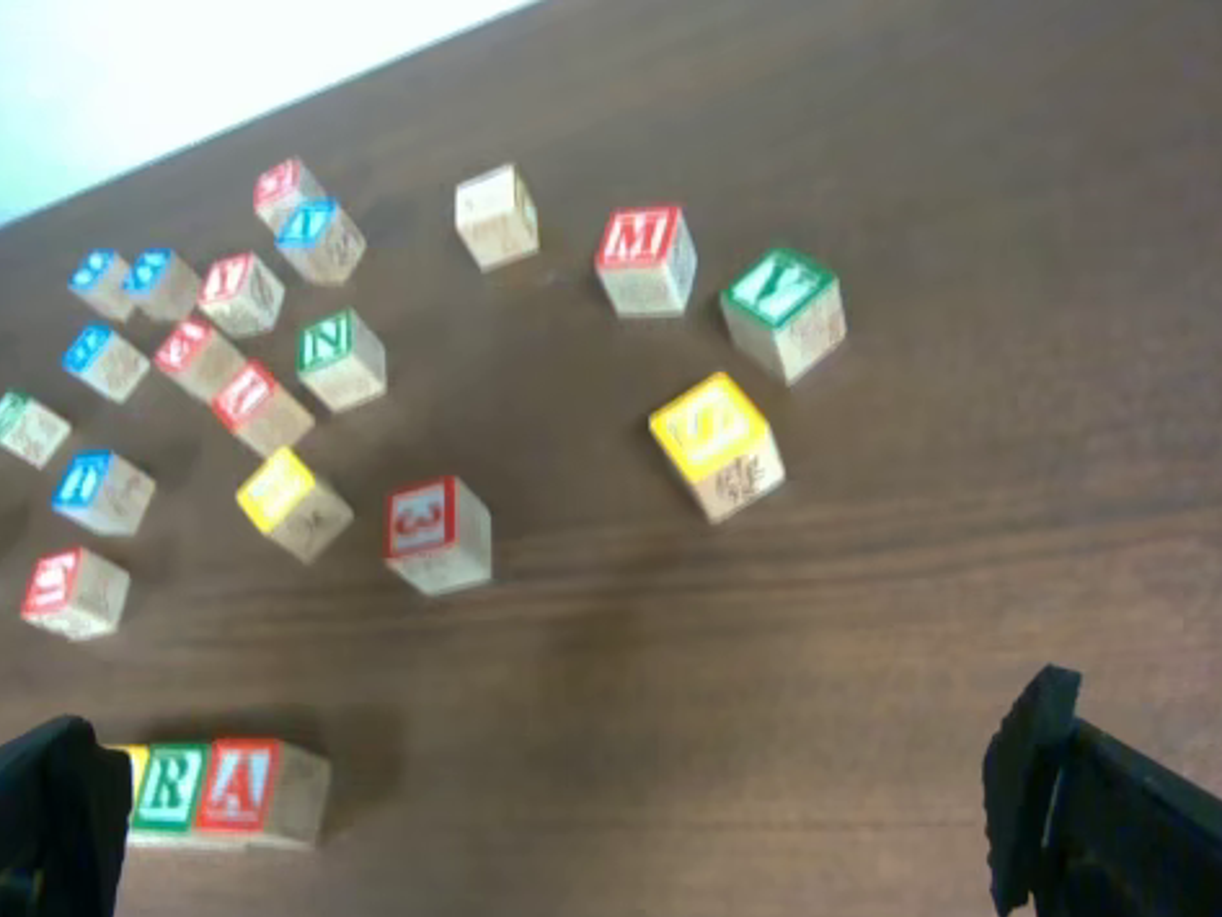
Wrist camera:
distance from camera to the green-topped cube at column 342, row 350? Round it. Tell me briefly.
Roughly 38 cm.

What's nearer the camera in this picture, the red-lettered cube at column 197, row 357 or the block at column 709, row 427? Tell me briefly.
Pretty sure it's the block.

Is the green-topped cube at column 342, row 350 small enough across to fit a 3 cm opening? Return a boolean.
False

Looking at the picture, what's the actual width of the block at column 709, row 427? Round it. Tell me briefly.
Approximately 3 cm.

